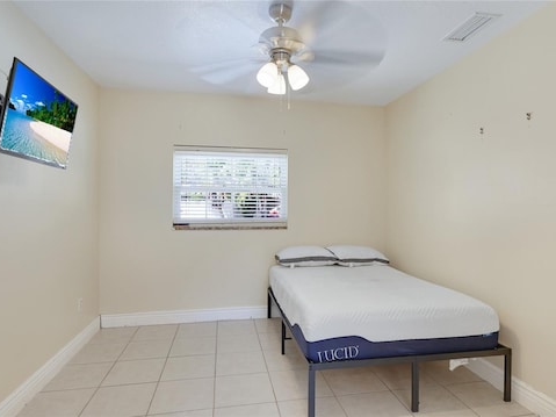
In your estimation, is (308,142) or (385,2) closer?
(385,2)

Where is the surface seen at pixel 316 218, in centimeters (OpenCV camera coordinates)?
(45, 12, 389)

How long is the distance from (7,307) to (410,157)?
352 centimetres

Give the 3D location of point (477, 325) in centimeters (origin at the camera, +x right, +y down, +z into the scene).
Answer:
(126, 74, 206)

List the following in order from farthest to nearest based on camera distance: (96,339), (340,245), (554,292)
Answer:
1. (340,245)
2. (96,339)
3. (554,292)

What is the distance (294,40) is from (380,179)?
2.31 metres

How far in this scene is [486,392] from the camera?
7.28ft

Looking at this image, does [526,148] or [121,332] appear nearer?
[526,148]

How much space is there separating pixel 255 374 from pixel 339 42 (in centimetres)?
252

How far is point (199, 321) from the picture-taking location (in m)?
3.67

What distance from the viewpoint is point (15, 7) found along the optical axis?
2.10 metres

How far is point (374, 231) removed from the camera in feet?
13.1

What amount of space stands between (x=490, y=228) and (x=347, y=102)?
7.12 feet

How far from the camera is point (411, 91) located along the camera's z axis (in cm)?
342

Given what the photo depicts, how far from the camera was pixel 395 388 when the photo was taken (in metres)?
2.30

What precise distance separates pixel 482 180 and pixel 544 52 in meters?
0.88

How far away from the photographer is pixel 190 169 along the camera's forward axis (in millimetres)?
3699

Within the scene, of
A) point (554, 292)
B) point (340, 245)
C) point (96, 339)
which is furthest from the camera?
point (340, 245)

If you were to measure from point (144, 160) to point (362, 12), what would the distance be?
2575mm

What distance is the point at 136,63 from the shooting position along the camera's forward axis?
2881 mm

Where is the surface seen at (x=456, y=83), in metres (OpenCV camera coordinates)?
(1.49, -1.05, 2.74)

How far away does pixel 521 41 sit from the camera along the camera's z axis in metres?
2.12

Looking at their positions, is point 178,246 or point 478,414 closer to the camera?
point 478,414
